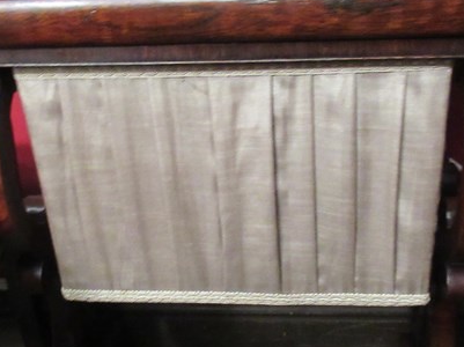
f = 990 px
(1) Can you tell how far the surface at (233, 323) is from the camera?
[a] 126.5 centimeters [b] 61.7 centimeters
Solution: a
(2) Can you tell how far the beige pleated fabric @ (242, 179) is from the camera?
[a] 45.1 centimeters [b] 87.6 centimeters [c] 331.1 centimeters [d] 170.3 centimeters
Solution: b
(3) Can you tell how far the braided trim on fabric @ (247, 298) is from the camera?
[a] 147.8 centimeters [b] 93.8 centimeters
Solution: b
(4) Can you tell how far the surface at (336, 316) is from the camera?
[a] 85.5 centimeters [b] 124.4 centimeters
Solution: b
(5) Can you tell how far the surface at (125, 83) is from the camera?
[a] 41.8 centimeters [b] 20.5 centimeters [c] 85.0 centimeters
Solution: c
